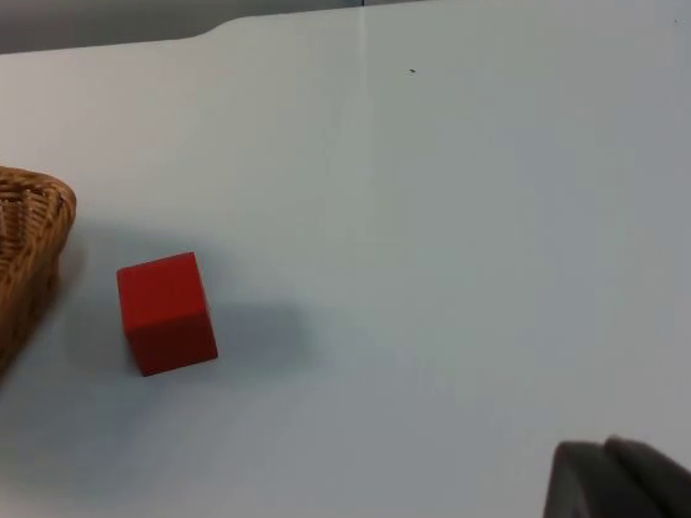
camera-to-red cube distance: 0.443 m
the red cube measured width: 0.049 m
